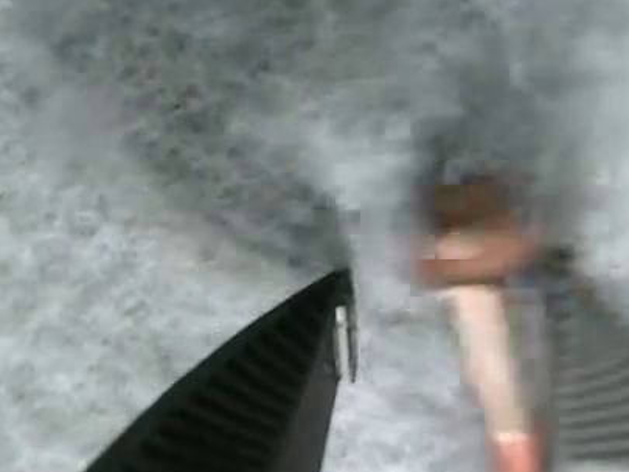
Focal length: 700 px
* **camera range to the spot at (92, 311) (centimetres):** 12.8
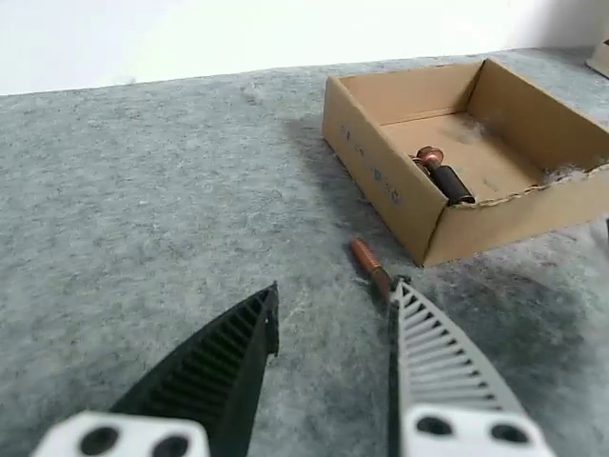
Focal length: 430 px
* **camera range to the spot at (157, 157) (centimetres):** 33.5
